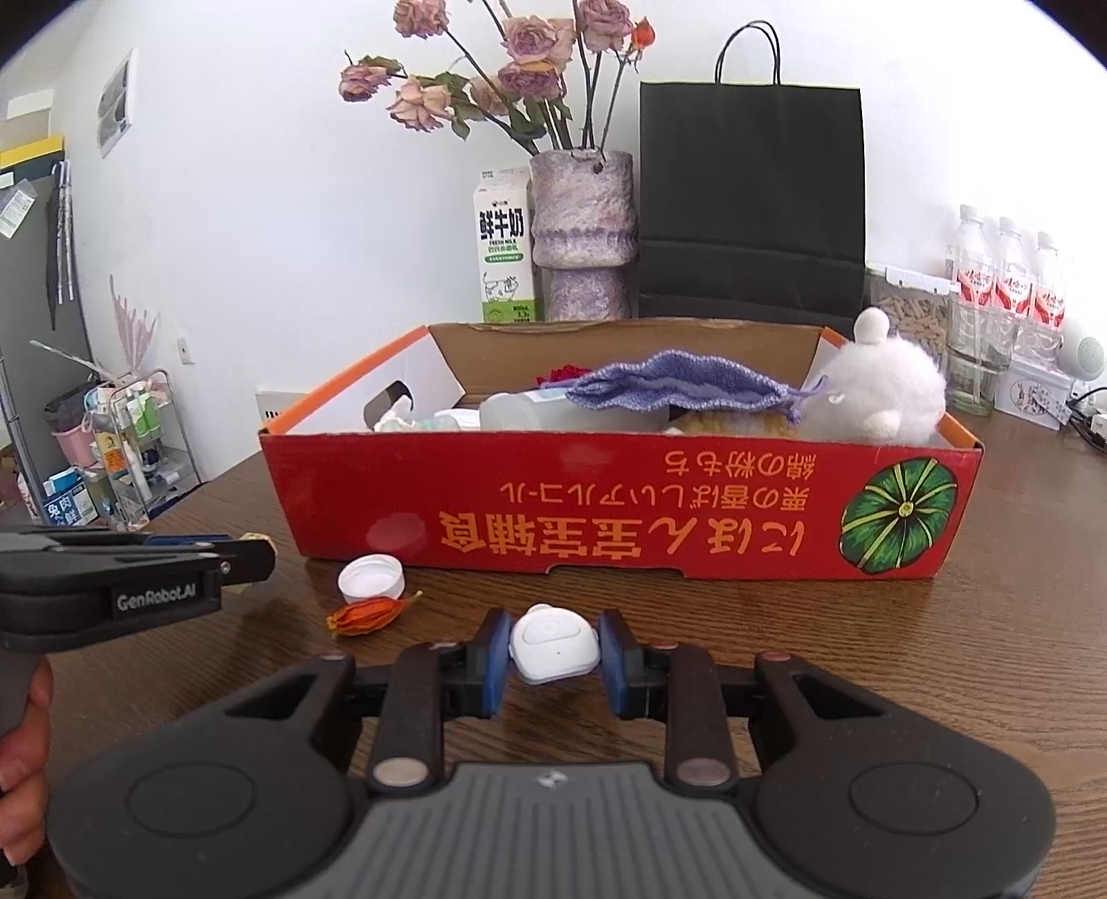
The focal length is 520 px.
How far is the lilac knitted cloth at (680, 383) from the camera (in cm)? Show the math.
Actual size ≈ 2.1 cm
Edge pixels: (679, 407), (683, 351)
Size in the image = √((683 - 679)² + (407 - 351)²) = 56 px
Depth = focal length · actual size / size in the image = 520 · 2.1 / 56 = 19.5 cm
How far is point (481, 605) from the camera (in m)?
0.213
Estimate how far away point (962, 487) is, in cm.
17.1
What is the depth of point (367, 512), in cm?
22.0
